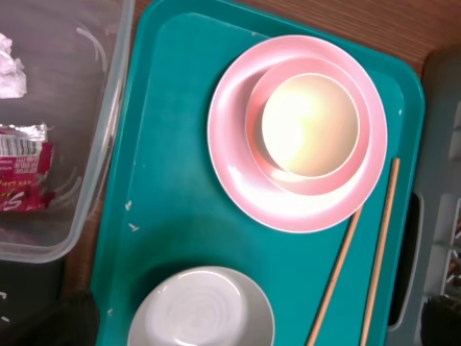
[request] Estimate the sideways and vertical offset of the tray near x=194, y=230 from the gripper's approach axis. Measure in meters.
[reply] left by 0.063, down by 0.102
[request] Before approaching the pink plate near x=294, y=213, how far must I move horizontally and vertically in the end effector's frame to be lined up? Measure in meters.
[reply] right by 0.032, down by 0.096
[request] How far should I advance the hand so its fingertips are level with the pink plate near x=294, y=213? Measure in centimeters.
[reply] 21.9
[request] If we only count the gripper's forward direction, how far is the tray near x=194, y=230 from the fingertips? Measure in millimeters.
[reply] 196
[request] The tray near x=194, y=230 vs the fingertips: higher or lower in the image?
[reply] higher
